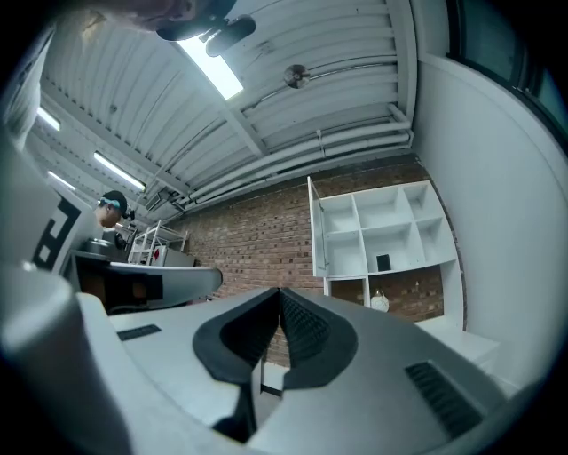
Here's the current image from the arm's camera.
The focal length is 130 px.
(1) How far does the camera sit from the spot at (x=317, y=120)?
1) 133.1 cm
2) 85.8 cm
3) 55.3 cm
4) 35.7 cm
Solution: 1) 133.1 cm
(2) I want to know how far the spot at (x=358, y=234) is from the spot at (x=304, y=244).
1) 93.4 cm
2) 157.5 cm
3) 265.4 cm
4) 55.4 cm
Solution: 4) 55.4 cm
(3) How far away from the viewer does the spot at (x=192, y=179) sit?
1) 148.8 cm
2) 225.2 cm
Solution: 2) 225.2 cm
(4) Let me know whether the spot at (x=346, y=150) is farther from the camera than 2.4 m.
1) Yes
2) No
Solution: 2) No
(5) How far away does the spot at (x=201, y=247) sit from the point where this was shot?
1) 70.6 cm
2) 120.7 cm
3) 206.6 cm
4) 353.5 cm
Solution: 3) 206.6 cm
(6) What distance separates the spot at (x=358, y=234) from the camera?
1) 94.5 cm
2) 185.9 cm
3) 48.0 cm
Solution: 1) 94.5 cm
